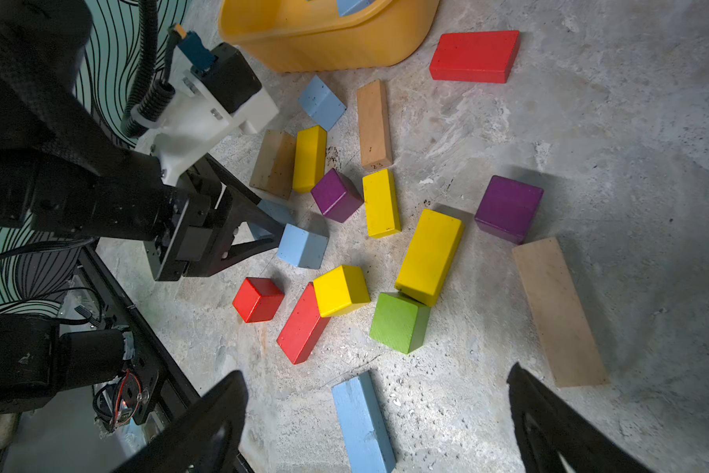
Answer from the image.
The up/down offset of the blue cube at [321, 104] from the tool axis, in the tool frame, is 3.1 in up.
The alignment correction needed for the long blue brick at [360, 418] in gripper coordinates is 0.3 in to the left and 4.3 in down.
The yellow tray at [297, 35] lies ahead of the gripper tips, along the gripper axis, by 8.8 in.
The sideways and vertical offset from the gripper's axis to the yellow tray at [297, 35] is 2.7 in to the left and 5.1 in up.
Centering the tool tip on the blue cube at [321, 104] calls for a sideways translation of 1.9 in to the left.
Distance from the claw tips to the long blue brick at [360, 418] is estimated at 4.8 in.
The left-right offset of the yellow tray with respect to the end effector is 2.7 in to the left.
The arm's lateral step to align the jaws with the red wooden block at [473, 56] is 3.0 in to the right.
